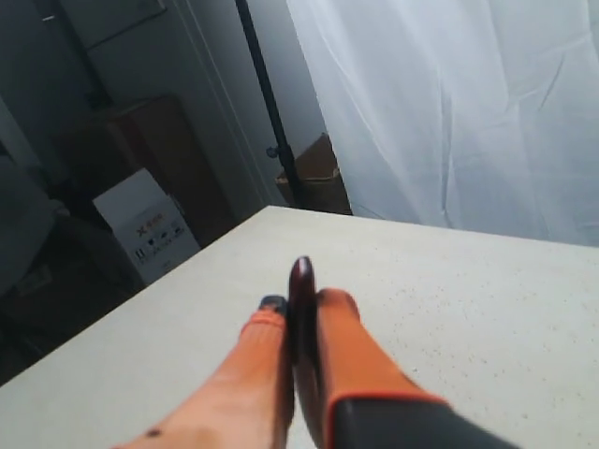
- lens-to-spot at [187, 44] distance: 1.41m
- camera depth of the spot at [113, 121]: 1.47m
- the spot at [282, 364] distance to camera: 0.08m
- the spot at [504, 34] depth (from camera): 0.52m
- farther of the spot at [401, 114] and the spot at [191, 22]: The spot at [191, 22]
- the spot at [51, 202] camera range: 1.47m
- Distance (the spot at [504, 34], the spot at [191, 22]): 1.04m
